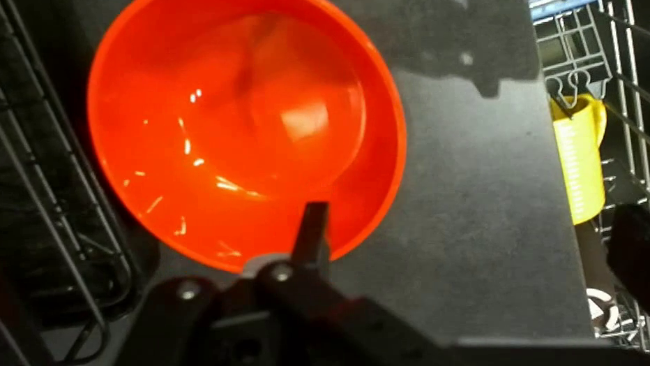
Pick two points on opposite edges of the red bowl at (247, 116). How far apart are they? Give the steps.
Physical size ≈ 13.7 cm
Edge pixels: (92, 139), (398, 95)
Apparent size = √((398 − 92)² + (139 − 95)²) = 309 px
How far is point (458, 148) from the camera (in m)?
0.261
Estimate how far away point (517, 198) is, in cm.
27.0
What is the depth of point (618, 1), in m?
0.413
